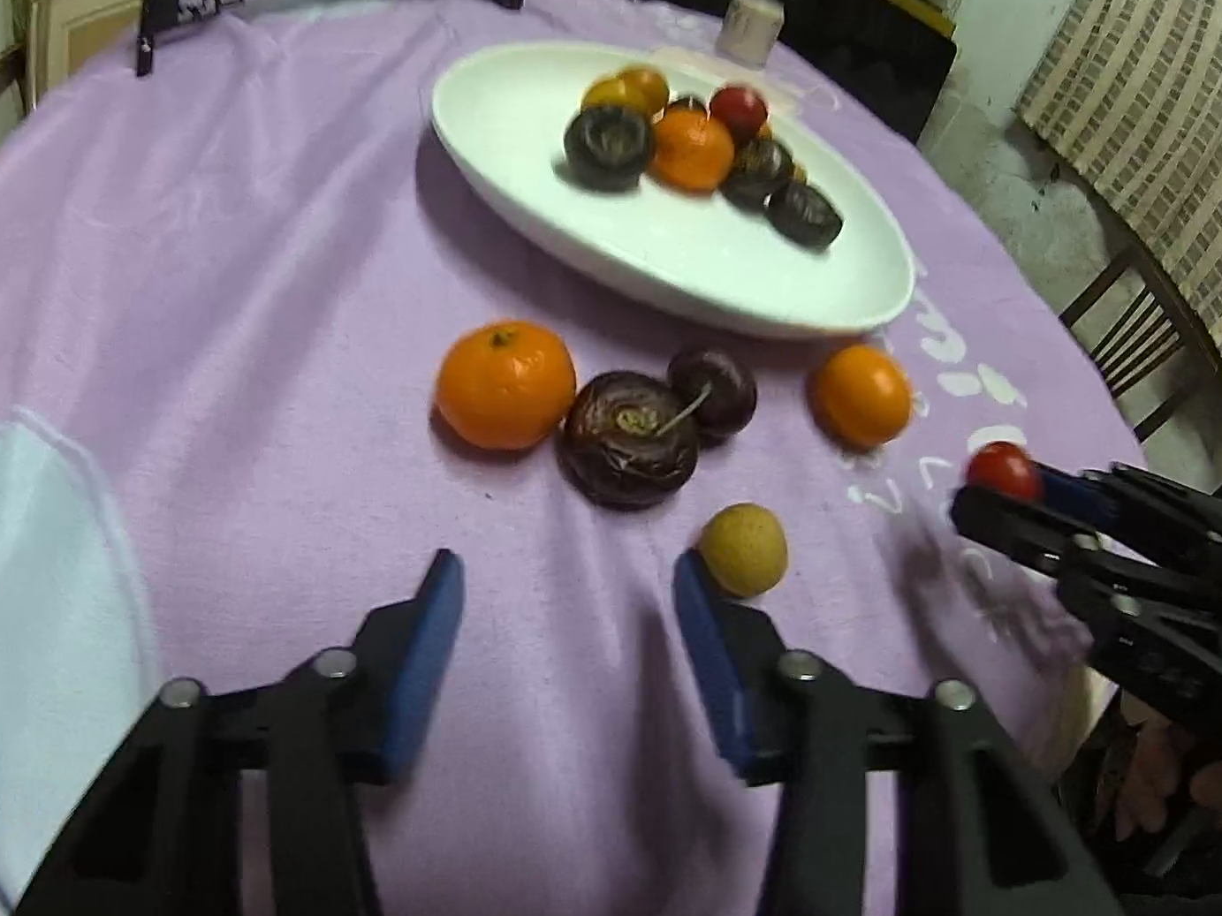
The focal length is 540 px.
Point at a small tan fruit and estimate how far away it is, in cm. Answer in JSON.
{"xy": [744, 549], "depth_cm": 13.5}
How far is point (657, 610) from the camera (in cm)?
13.9
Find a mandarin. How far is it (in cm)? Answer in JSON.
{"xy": [506, 385], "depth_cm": 13.7}
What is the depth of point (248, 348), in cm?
14.5
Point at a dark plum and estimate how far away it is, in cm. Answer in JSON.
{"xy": [711, 394], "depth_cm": 16.2}
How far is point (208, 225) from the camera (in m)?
0.178
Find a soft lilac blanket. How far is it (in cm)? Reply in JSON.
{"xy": [215, 303], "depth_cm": 15.3}
